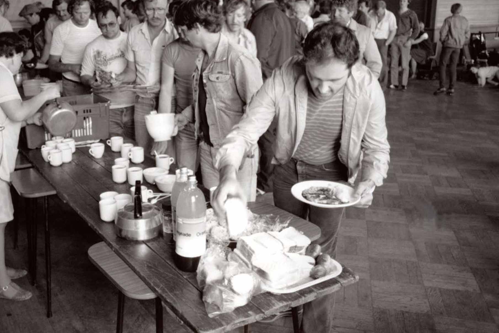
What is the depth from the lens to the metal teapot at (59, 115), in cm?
300.6
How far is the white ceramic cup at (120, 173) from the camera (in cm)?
245.3
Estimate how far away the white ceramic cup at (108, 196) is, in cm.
216.2
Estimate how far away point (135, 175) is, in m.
2.428
